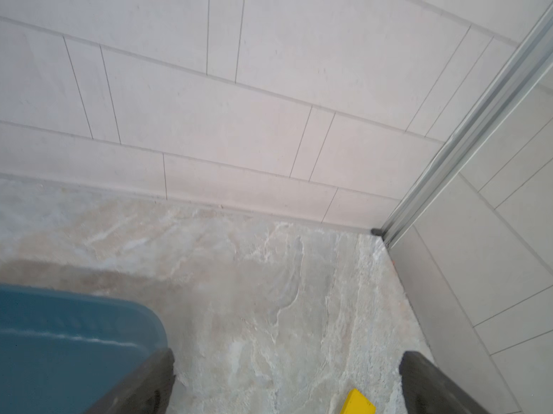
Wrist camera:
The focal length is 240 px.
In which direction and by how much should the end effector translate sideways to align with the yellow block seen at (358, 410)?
3.2 inches right

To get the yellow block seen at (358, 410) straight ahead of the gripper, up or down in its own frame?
down

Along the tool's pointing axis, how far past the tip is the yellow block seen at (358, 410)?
3.7 inches

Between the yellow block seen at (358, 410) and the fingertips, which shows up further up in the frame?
the fingertips

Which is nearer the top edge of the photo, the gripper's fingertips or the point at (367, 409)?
the gripper's fingertips

